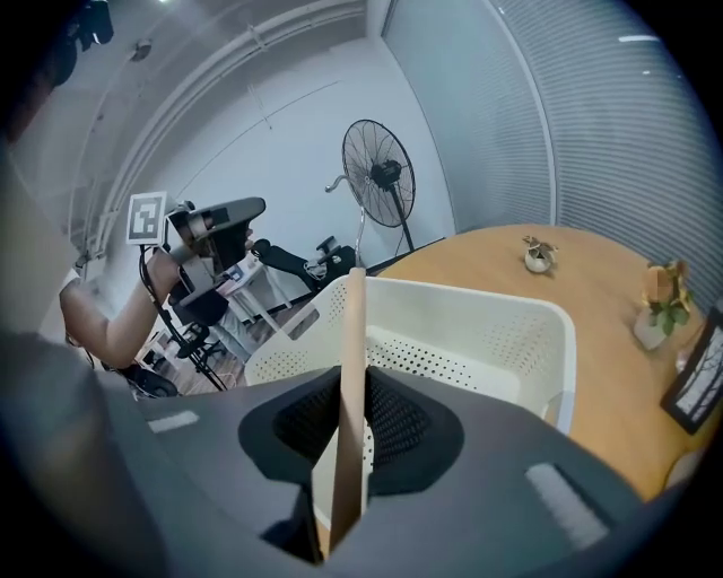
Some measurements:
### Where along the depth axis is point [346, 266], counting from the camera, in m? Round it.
Around 1.5 m.

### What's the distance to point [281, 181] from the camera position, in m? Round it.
Around 1.5 m.

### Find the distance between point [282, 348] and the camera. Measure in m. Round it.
Around 0.3 m.

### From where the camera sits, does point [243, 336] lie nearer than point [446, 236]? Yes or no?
Yes.

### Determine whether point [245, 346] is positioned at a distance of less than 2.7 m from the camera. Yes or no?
Yes.

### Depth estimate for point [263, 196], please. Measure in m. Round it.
Around 1.6 m.

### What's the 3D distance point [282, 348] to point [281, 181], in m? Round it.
Around 1.8 m.

